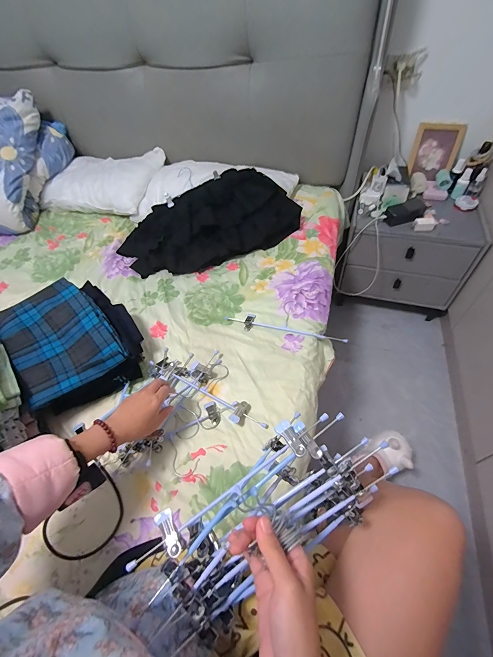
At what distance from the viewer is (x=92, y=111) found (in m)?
1.065

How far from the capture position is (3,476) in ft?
1.153

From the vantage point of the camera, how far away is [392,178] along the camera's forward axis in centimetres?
105.4

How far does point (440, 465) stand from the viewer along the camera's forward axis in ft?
3.044

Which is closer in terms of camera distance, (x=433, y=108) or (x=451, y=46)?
(x=451, y=46)

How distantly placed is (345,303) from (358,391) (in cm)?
43.0

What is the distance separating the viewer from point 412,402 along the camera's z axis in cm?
105.3

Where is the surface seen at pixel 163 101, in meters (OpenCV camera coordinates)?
(-0.277, -0.754, 1.006)

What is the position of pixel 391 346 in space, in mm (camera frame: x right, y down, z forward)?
(574, 70, 1196)

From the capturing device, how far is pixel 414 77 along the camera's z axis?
0.958 meters

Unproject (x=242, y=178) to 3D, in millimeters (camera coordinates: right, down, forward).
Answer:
(-13, -459, 928)

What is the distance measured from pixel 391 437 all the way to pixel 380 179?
835 millimetres

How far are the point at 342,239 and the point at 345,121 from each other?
372 mm

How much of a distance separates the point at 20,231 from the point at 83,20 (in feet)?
2.379

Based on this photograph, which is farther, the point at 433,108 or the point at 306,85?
the point at 433,108

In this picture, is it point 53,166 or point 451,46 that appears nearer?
point 451,46

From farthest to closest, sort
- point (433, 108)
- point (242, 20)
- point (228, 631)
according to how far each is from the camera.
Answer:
point (433, 108) > point (242, 20) > point (228, 631)

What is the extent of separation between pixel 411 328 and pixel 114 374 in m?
1.105

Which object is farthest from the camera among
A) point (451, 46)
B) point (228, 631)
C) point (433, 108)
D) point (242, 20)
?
point (433, 108)

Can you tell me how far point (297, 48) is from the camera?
870 mm

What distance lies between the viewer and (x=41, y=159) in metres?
1.069

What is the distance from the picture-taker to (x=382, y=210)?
1056 millimetres

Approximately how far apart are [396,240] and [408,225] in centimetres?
5.8
